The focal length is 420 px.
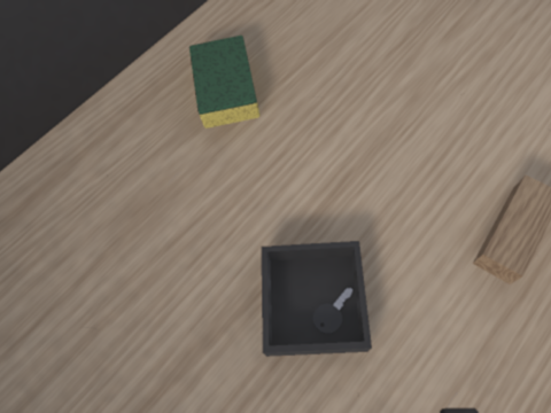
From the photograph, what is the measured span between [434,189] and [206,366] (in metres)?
0.287

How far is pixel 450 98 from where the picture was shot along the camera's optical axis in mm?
485

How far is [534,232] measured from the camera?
381 mm

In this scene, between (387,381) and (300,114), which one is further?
(300,114)

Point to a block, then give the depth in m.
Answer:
[518, 230], 0.384 m

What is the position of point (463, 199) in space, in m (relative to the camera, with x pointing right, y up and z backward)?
(0.194, 0.008, -0.432)

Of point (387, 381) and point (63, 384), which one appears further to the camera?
point (63, 384)

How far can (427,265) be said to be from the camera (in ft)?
1.334

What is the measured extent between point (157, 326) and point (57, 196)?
0.194 m

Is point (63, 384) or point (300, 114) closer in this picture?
point (63, 384)

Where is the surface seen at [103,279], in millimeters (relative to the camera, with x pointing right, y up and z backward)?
(-173, -74, -431)

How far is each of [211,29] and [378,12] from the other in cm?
22.1

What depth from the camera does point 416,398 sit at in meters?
0.360

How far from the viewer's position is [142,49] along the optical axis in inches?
28.61

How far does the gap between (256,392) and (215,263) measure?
128 millimetres

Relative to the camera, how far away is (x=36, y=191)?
483 mm

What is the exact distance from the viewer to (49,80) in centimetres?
63.0

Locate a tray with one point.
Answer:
(308, 290)

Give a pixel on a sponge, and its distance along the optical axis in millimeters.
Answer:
(223, 82), 483 millimeters

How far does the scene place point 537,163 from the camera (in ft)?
1.447
